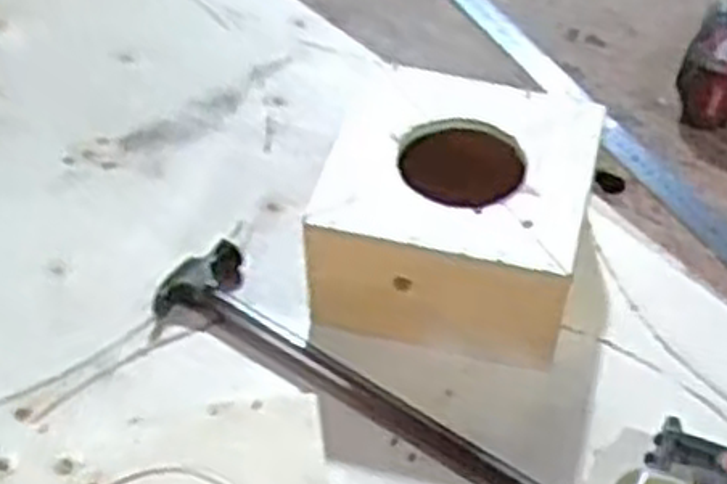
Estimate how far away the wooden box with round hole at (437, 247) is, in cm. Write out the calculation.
Endpoints: (312, 191), (579, 245)
Real span ≈ 18.7 cm
Span in the image = √((579 − 312)² + (245 − 191)²) = 272 px
Focal length ≈ 1100 px
Depth = focal length × real span / span in the image = 1100 × 18.7 / 272 = 75.6 cm
